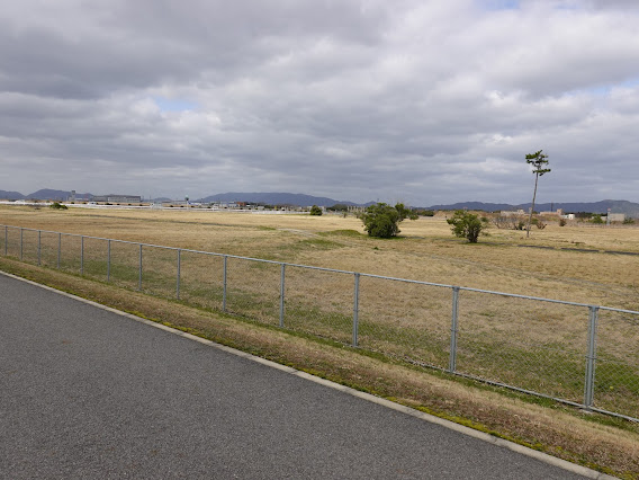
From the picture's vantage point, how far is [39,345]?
7997 millimetres

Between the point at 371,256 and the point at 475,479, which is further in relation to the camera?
the point at 371,256

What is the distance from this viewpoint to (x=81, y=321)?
9812 mm

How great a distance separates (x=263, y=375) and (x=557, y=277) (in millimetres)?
23147

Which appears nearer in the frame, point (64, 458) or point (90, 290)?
point (64, 458)

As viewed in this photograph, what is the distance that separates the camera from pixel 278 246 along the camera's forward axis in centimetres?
3420

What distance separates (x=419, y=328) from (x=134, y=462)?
346 inches

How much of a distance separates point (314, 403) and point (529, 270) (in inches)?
1015

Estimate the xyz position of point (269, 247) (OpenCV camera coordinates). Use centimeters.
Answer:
(-365, 54, 3318)

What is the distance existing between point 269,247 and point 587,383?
90.0 ft

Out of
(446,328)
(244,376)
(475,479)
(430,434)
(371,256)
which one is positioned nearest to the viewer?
(475,479)

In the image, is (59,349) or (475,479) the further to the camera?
(59,349)

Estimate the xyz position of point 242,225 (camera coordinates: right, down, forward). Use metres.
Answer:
(-10.12, -1.83, 59.78)

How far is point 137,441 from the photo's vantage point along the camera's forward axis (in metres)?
4.89

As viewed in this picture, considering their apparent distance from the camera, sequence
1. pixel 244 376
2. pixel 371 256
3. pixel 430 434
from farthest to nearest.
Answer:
pixel 371 256, pixel 244 376, pixel 430 434

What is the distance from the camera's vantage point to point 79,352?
25.4 feet

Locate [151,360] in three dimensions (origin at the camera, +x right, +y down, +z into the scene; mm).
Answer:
(-2796, 1992, 7529)

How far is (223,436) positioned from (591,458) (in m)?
4.03

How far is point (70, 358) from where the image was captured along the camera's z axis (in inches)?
291

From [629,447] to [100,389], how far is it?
21.8 feet

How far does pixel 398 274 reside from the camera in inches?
931

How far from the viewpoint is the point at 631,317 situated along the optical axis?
1536cm

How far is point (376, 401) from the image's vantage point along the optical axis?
6.28 meters
